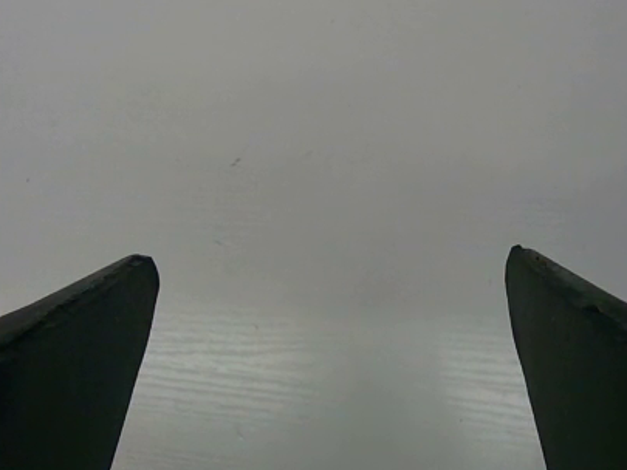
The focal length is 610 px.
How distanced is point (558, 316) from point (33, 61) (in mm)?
405

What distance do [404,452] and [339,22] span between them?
262 mm

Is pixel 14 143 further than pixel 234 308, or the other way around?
pixel 14 143

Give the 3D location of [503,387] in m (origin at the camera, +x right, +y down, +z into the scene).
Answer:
(0.098, 0.078, 0.316)

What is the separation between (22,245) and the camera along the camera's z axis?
37.7cm

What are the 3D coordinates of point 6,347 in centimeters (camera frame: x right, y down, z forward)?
(-4.4, 1.6, 9.2)

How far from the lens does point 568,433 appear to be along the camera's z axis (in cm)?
10.9

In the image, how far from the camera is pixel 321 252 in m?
0.349

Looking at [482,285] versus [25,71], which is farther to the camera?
[25,71]

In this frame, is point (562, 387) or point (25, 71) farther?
point (25, 71)

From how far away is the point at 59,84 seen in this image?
1.334 feet

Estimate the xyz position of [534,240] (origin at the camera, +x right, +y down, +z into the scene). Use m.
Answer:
(0.123, 0.003, 0.334)

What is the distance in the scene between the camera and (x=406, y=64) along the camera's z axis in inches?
14.79

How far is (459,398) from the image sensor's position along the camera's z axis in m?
0.318

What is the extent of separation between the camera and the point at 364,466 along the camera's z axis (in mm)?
316

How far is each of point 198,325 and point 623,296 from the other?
231 mm

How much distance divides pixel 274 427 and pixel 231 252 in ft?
0.323

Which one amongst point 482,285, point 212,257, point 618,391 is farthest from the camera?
point 212,257

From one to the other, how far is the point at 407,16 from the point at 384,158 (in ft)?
0.335

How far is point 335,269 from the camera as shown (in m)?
0.346

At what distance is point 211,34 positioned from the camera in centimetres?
40.1

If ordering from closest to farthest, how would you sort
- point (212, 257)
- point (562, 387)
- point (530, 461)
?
point (562, 387), point (530, 461), point (212, 257)

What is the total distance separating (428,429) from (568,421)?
218 millimetres
